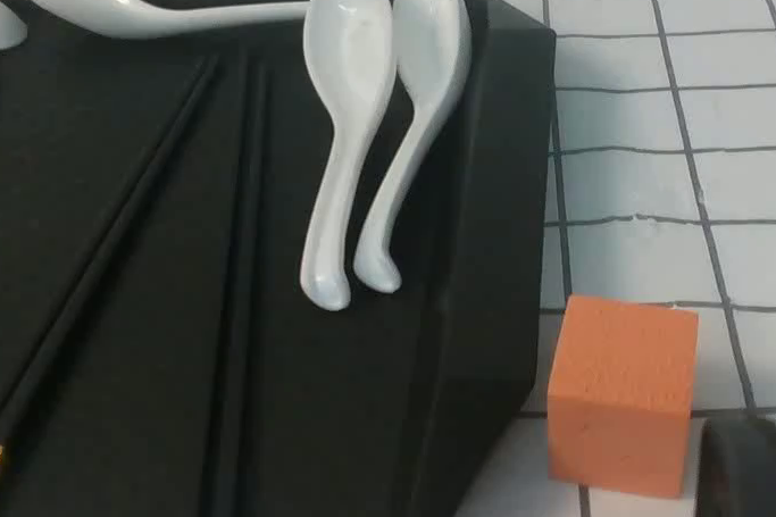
Tip to tip, the orange cube measures about 5.1cm.
The chopsticks is at a depth of 34.7cm.
For the orange cube, the width is 3.6cm.
The distance from the camera to the orange cube is 25.9cm.
In camera coordinates, the tray has a depth of 31.3cm.
